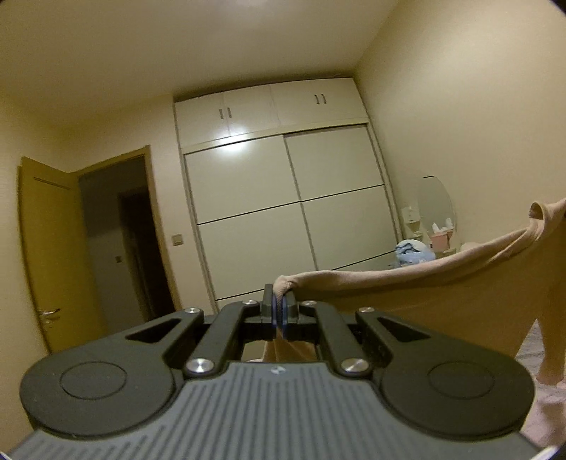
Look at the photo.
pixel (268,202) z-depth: 92 in
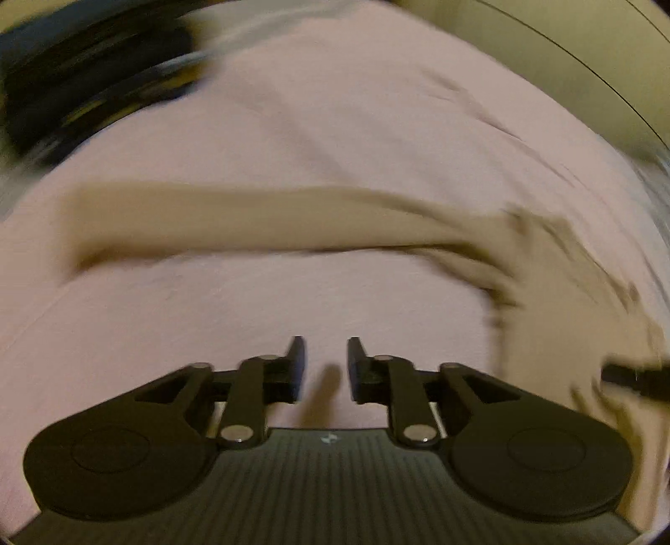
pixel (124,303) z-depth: 7 in
